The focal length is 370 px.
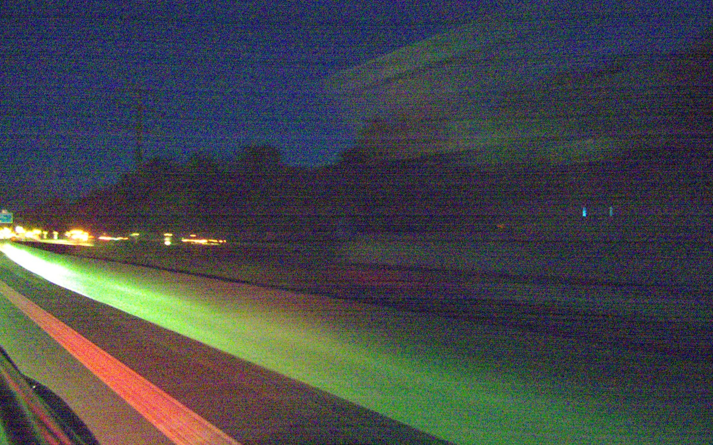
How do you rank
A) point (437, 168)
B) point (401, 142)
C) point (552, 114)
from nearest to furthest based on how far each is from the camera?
point (552, 114), point (401, 142), point (437, 168)

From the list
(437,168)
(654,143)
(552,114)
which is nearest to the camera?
(552,114)

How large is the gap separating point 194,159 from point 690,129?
5797 cm

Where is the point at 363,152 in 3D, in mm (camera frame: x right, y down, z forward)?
(1418, -7638, 42536)

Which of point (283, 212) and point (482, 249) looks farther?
point (283, 212)

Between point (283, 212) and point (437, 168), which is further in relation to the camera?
point (283, 212)

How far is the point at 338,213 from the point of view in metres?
35.5

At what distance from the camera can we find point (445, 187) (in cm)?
2865

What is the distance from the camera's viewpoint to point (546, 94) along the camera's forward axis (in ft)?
10.6

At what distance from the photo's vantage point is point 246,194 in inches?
1961

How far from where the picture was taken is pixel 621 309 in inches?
100

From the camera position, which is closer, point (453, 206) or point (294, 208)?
point (453, 206)

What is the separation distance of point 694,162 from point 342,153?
1255 inches

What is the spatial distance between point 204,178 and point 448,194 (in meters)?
44.6

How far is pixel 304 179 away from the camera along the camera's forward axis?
46.3 m

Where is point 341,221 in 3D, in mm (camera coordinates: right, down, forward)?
(-717, -19, 29264)

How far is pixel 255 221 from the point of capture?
144 ft

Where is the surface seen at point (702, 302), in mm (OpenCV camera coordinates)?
(2156, 482, 2274)

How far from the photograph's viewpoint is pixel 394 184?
106 ft

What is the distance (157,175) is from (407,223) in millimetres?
57050

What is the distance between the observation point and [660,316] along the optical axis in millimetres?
2385

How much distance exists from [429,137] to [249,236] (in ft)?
128

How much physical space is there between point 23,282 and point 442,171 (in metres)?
25.4
